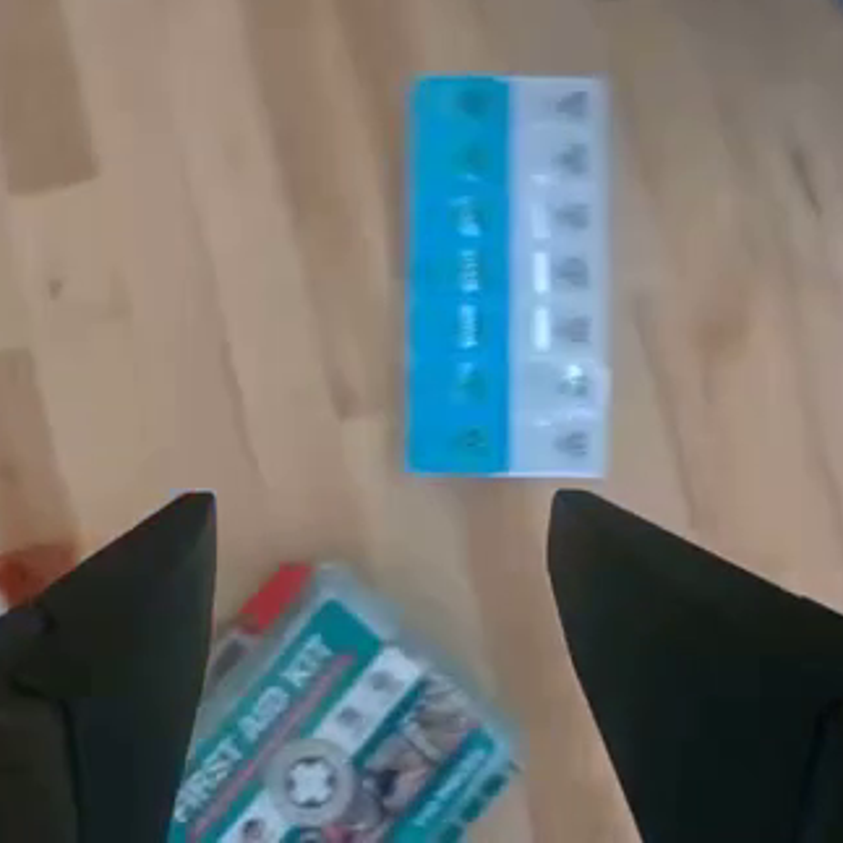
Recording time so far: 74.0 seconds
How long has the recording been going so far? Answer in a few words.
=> 74.0 seconds
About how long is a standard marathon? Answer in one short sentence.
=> A standard marathon is about 42.2 kilometres long.
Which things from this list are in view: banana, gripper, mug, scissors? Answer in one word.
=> Gripper
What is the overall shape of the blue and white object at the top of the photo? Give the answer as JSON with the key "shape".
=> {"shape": "rectangle"}
What's the span of the light blue pill organiser near (x=502, y=270) along its longest direction in inches? Roughly is fine. Use a full sentence.
=> Along its longest axis, the light blue pill organiser near (x=502, y=270) measures 7 inches.
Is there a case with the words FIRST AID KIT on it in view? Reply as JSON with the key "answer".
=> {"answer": "yes"}
How broad is the light blue pill organiser near (x=502, y=270) in inches? Roughly is fine. Use a full sentence.
=> To grasp the light blue pill organiser near (x=502, y=270), the gripper must open about 4 inches.
